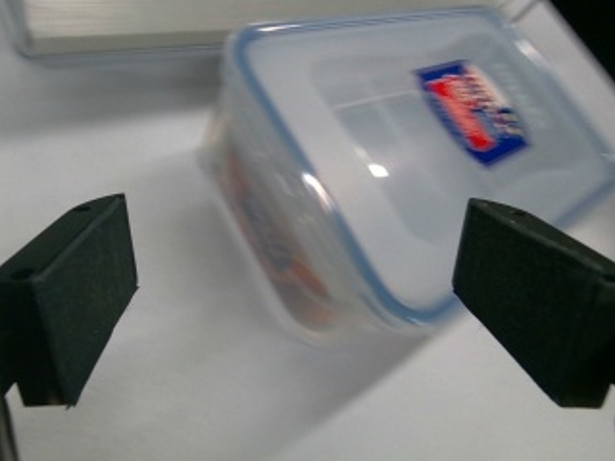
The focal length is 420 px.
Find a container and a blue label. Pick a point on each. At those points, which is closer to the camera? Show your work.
Container: at (393, 116), depth ≈ 15.6 cm
Blue label: at (471, 108), depth ≈ 17.8 cm
Comparison: 15.6 < 17.8
Closer: container
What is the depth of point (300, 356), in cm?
17.8
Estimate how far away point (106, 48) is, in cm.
19.7
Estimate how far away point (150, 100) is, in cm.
20.5
